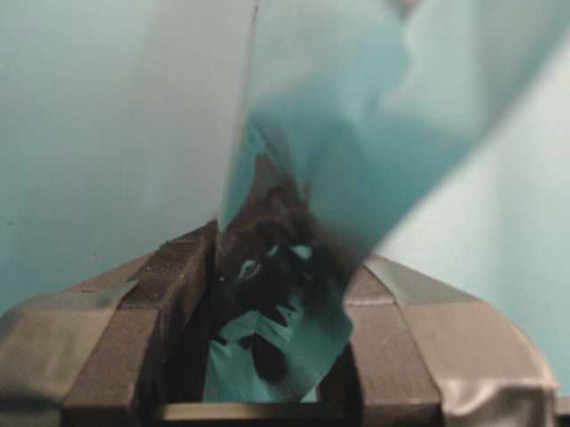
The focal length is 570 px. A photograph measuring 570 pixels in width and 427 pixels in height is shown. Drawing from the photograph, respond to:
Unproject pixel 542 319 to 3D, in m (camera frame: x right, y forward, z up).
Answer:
(0.077, 0.162, -0.031)

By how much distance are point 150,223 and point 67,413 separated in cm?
9.3

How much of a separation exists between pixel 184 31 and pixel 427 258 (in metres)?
0.106

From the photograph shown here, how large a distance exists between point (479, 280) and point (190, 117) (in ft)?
0.321

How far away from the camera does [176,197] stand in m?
0.158

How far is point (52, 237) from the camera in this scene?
0.480 ft

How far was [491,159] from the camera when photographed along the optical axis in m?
0.186

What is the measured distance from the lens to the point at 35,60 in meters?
0.171

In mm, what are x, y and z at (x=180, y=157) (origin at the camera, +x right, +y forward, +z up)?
(-27, 164, 15)

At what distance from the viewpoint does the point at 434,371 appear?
0.068 m

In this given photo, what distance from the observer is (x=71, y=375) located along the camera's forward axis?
6.7 cm

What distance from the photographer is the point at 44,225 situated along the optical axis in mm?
147

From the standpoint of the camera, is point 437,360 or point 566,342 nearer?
point 437,360

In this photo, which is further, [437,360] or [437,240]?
[437,240]

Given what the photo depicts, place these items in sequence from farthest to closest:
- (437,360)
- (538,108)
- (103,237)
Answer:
(538,108) → (103,237) → (437,360)

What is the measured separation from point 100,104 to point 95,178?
0.084ft

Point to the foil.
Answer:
(285, 294)

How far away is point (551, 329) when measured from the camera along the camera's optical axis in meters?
0.161
